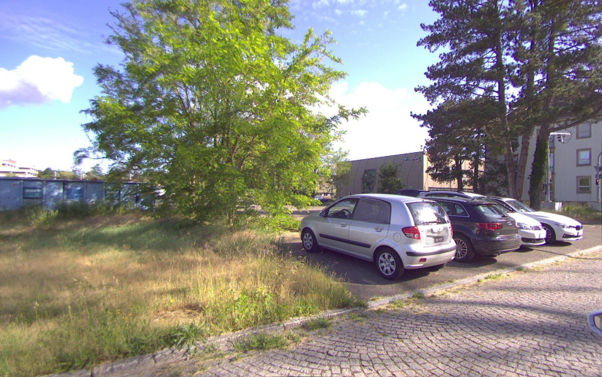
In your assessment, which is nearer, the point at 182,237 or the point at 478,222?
the point at 478,222

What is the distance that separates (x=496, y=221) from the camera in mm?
6892

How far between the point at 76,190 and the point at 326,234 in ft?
44.5

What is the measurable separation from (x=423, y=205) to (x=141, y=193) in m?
11.4

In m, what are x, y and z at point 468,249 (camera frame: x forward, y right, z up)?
(7.00, 3.75, -1.28)

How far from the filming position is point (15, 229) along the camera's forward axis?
9731mm

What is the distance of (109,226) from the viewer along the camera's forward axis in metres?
9.29

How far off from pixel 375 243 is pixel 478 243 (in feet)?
9.19

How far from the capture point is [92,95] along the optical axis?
729 centimetres

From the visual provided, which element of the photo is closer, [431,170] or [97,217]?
[97,217]

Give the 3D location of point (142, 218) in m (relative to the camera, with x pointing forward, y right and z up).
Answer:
(10.39, -5.42, -0.89)

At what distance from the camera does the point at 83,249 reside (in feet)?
23.3

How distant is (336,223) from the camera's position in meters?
6.73

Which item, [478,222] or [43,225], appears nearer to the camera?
[478,222]

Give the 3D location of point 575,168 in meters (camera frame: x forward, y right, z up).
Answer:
(41.56, 36.63, 2.93)

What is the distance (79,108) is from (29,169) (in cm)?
624

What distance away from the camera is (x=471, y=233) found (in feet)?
22.9

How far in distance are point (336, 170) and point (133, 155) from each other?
37599mm

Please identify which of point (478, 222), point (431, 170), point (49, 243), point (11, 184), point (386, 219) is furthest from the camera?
point (431, 170)

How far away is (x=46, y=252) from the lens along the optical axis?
6750 mm

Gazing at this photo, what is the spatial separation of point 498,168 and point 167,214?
46302 mm

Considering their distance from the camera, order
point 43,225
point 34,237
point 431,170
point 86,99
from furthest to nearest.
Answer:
point 431,170 > point 86,99 > point 43,225 > point 34,237

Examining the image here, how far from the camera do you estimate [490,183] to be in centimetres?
5068
